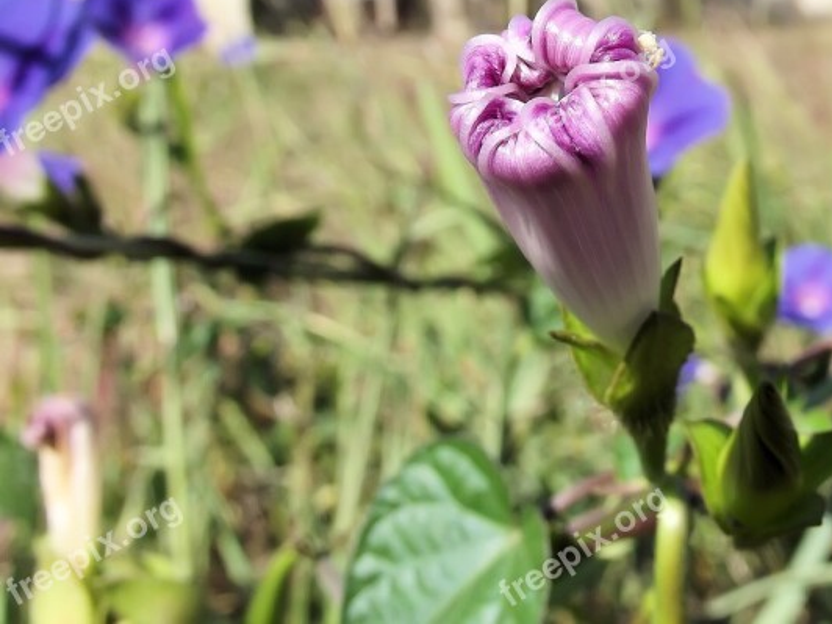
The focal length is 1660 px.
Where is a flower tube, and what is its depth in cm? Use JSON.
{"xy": [570, 157], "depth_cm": 19.9}
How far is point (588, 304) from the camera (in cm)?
21.4
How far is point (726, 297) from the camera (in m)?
0.241
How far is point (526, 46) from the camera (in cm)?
20.2
